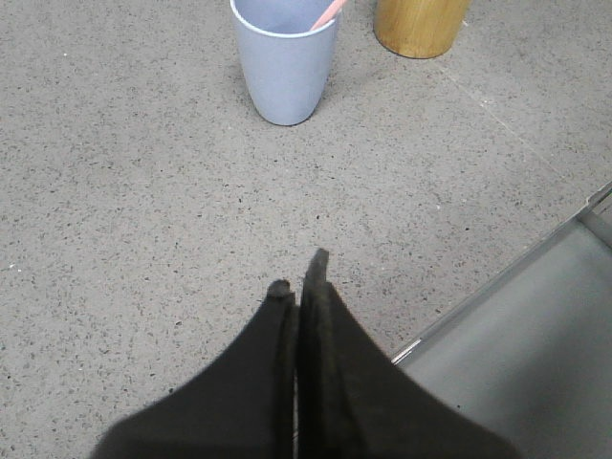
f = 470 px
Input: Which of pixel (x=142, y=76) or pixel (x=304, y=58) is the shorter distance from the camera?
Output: Pixel (x=304, y=58).
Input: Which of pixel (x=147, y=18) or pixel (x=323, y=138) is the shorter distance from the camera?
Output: Pixel (x=323, y=138).
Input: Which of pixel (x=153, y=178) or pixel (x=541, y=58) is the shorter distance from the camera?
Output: Pixel (x=153, y=178).
